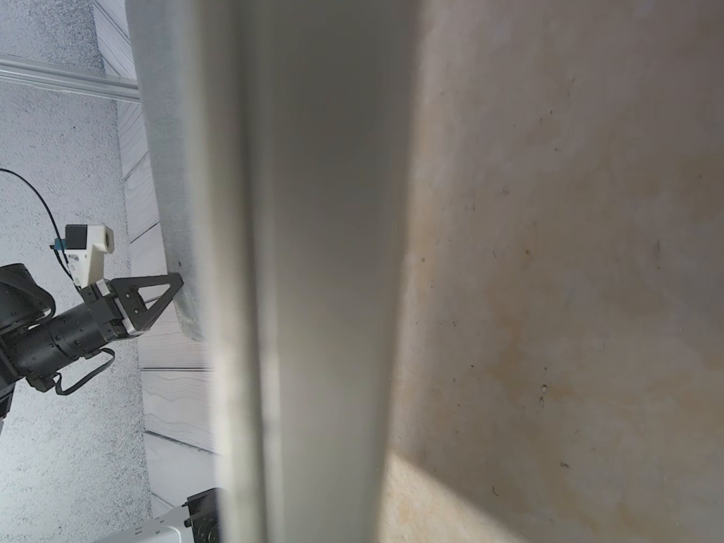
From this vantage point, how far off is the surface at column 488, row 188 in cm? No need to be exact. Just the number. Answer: 22
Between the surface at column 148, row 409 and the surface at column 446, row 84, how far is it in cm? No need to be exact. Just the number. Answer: 80
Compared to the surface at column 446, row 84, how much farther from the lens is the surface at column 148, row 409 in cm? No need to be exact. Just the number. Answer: 45
